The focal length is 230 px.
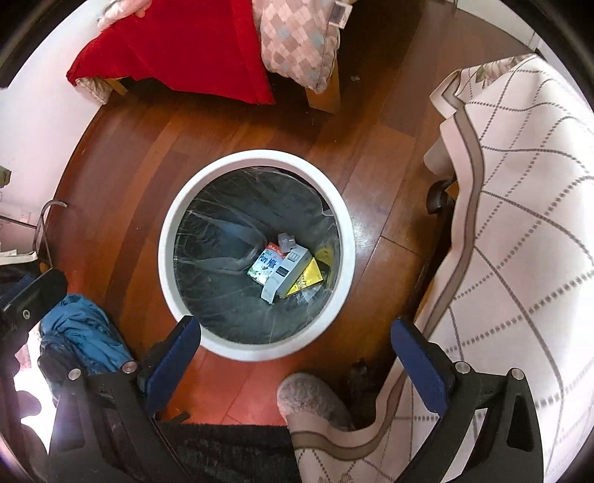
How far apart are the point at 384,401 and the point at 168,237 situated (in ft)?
1.109

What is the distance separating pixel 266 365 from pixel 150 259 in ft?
1.516

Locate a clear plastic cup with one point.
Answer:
[287,242]

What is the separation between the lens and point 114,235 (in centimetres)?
65.3

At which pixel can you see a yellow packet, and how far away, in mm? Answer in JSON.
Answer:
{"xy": [308, 281], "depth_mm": 467}

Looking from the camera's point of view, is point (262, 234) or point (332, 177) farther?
point (332, 177)

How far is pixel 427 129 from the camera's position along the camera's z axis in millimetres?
499

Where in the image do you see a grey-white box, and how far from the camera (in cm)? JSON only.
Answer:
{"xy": [288, 273], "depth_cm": 44.3}

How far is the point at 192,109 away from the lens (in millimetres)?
668

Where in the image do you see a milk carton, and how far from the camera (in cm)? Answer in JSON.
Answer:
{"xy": [266, 266], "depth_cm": 46.8}

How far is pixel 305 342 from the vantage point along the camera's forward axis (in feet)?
0.727

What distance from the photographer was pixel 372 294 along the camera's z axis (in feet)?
1.553

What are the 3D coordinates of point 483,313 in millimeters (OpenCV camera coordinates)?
(138, 45, 120)

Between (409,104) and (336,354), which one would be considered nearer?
(336,354)

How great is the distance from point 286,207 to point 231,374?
431mm

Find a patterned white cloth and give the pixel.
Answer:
(520, 230)

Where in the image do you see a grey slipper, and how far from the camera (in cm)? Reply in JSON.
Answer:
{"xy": [312, 401], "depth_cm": 39.0}

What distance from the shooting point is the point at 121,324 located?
0.593 meters

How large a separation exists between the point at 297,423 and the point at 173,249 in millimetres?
273

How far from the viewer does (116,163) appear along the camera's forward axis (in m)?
0.727

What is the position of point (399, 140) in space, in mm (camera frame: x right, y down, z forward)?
(277, -297, 511)

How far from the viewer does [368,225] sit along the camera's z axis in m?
0.497

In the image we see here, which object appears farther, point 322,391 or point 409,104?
point 409,104
